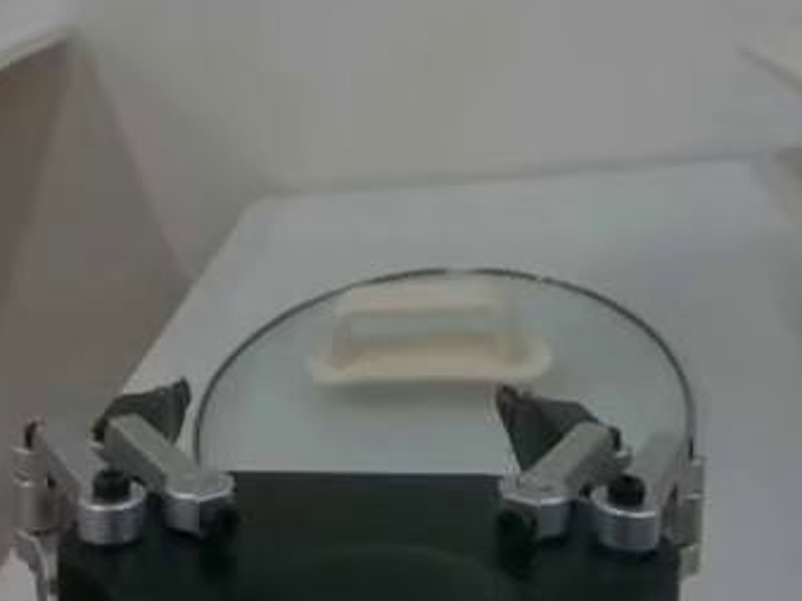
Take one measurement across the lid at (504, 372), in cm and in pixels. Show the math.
Physical size ≈ 28.2 cm
Edges: (219, 372), (682, 372)
Apparent size = 682 - 219 = 463 px
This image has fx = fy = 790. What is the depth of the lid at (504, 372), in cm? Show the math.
Distance = focal length × physical size / apparent size = 790 × 28.2 / 463 = 48.1 cm
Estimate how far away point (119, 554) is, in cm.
14.3
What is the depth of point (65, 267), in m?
0.894
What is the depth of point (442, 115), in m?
0.727
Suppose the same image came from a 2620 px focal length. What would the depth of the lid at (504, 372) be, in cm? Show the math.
Distance = focal length × physical size / apparent size = 2620 × 28.2 / 463 = 159.6 cm
